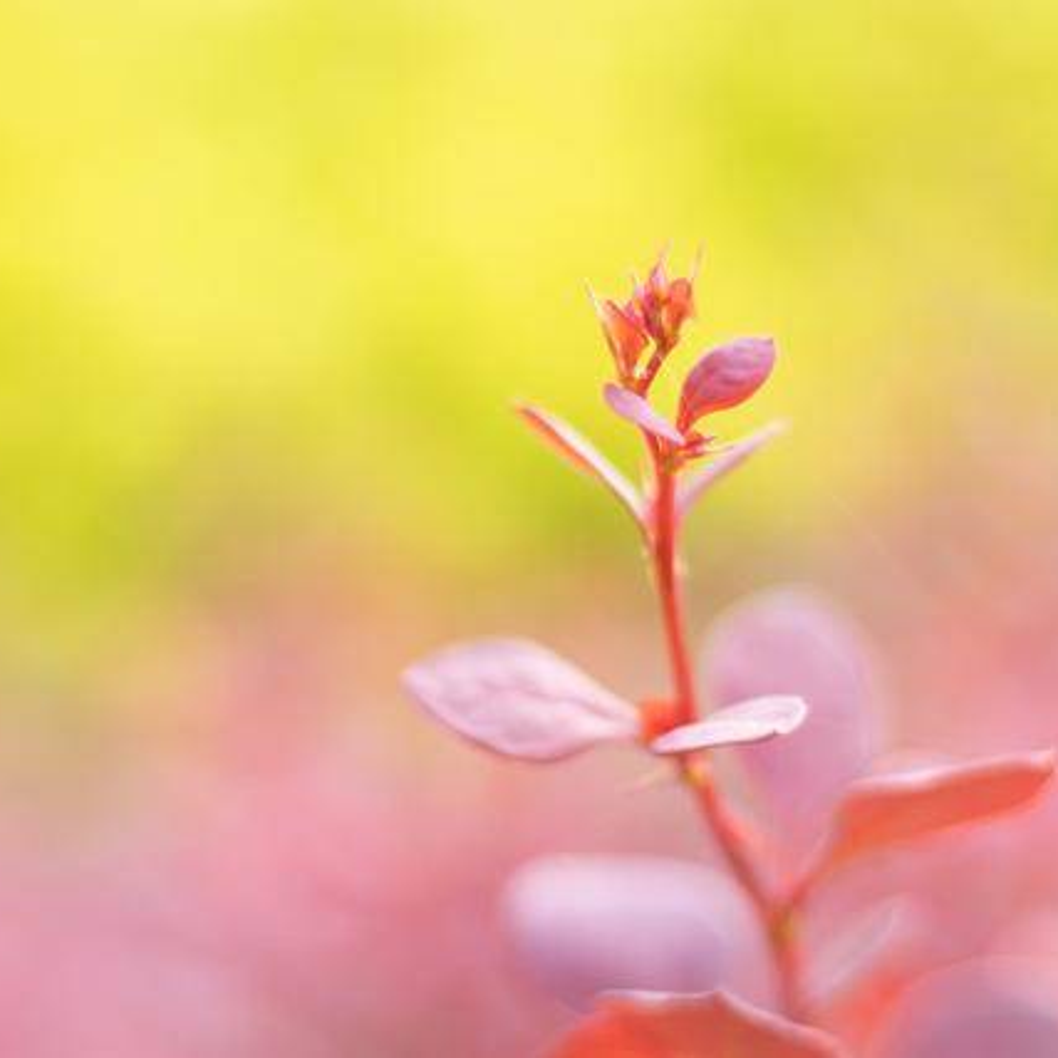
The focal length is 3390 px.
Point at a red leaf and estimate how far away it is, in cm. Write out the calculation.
Pixel: (930, 801)
Opposite edges: (833, 831), (1051, 766)
Apparent span = √((1051 - 833)² + (831 - 766)²) = 227 px
True span ≈ 1.8 cm
Depth = focal length · true span / apparent span = 3390 · 1.8 / 227 = 26.9 cm
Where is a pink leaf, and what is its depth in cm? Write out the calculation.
Pixel: (813, 677)
Opposite edges: (774, 590), (821, 836)
Apparent span = √((821 - 774)² + (836 - 590)²) = 250 px
True span ≈ 2.3 cm
Depth = focal length · true span / apparent span = 3390 · 2.3 / 250 = 31.2 cm
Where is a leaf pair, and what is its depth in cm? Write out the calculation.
Pixel: (563, 704)
Opposite edges: (405, 685), (791, 729)
Apparent span = √((791 - 405)² + (729 - 685)²) = 388 px
True span ≈ 3.1 cm
Depth = focal length · true span / apparent span = 3390 · 3.1 / 388 = 27.1 cm
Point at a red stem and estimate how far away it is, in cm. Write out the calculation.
Pixel: (697, 766)
Opposite edges: (652, 439), (796, 1019)
Apparent span = √((796 - 652)² + (1019 - 439)²) = 598 px
True span ≈ 4.8 cm
Depth = focal length · true span / apparent span = 3390 · 4.8 / 598 = 27.2 cm
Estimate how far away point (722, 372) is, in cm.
27.2
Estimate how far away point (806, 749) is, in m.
0.311
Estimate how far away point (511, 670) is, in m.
0.273
